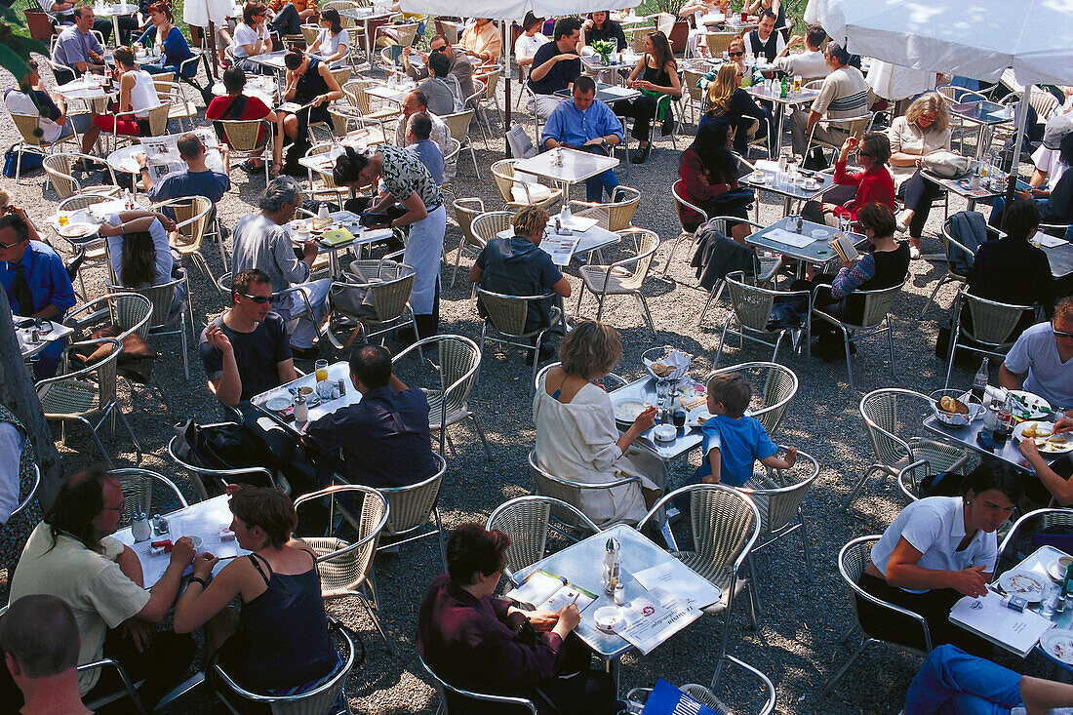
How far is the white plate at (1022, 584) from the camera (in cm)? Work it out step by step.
Endpoints: (999, 577), (1042, 597)
Real size ~ 20.9 cm
Apparent size = sqrt((1042 - 999)**2 + (597 - 577)**2) = 47 px
Focal length ~ 940 px
Depth = focal length * real size / apparent size = 940 * 20.9 / 47 = 418.0 cm
